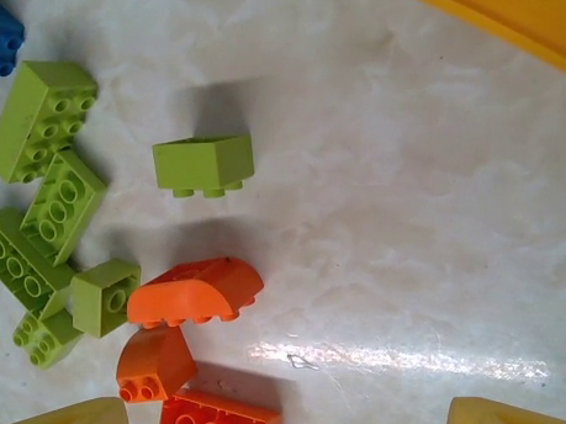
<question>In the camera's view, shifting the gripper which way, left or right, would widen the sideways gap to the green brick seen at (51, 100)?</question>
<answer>right</answer>
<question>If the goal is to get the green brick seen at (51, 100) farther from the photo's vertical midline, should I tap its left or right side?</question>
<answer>right</answer>
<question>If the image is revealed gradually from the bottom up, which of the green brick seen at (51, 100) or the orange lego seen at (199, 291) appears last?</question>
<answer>the green brick</answer>
